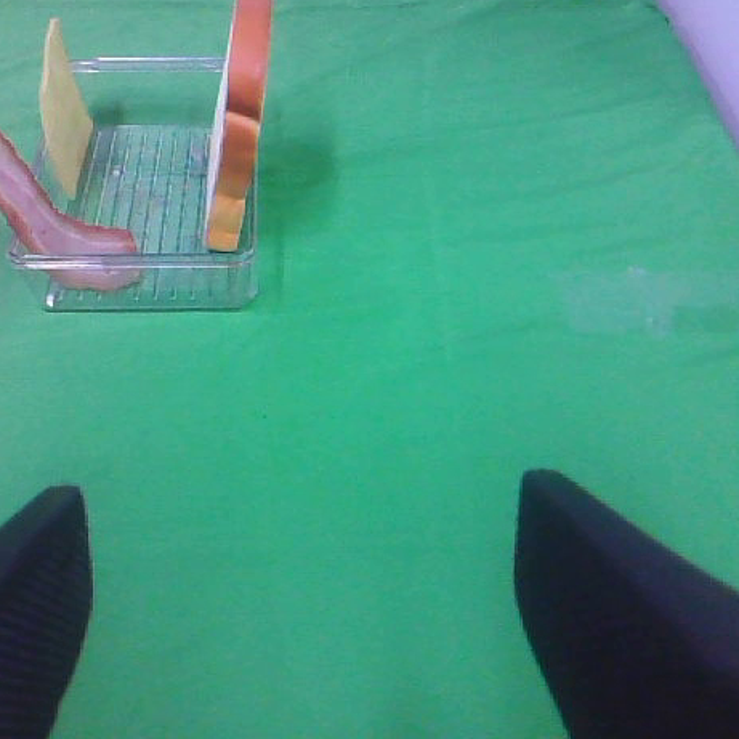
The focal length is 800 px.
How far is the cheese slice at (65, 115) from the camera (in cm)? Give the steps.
Real size ≈ 10.0 cm
Endpoints: (50, 22), (77, 185)
Size in pixels = √((77 − 50)² + (185 − 22)²) = 165 px
Depth = focal length × real size / size in pixels = 800 × 10.0 / 165 = 48.5 cm
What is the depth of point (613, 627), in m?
0.09
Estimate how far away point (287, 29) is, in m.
0.65
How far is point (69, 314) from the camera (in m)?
0.46
